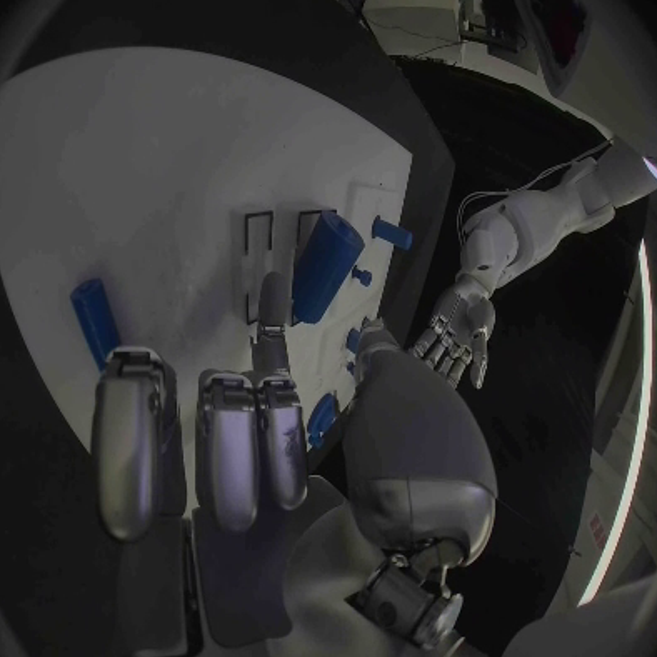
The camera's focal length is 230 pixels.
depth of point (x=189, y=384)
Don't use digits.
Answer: twelve centimetres
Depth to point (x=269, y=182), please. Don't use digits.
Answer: twelve centimetres
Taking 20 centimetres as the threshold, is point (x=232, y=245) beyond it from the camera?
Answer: no
